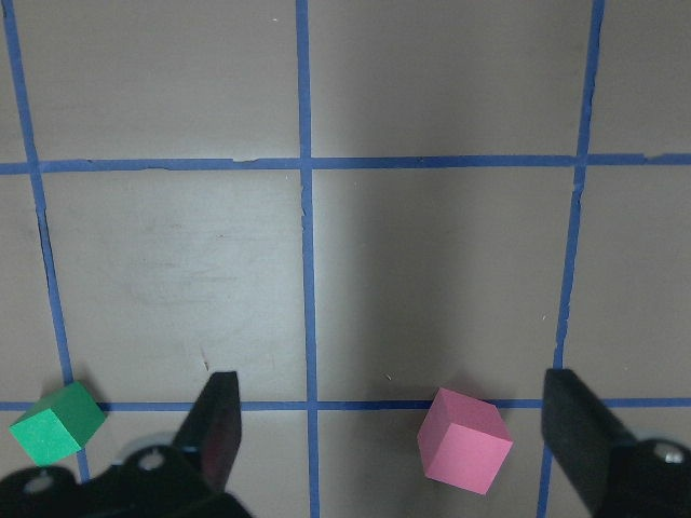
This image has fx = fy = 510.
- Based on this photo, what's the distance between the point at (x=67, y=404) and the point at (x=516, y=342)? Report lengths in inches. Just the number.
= 16.5
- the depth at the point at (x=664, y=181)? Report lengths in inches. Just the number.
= 17.3
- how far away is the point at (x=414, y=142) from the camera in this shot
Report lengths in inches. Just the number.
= 16.9
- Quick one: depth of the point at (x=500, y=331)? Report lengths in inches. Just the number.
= 18.7
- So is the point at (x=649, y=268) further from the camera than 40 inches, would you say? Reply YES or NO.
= NO.
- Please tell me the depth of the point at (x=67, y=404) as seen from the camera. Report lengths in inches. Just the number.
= 18.1
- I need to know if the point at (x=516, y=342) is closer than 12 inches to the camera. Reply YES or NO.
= NO.
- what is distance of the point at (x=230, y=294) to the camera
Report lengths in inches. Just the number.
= 18.3
